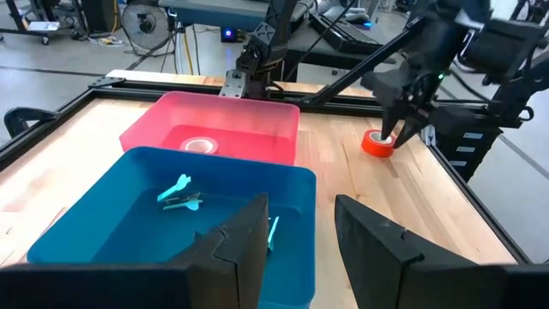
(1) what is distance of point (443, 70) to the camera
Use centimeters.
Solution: Roughly 40.7 centimeters
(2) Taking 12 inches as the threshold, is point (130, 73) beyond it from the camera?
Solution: Yes
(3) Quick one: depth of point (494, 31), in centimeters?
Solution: Roughly 36.1 centimeters
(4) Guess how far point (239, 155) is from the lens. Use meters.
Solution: Roughly 0.500 meters
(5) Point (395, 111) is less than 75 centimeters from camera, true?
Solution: Yes
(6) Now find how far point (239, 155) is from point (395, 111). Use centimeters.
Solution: Roughly 27.6 centimeters
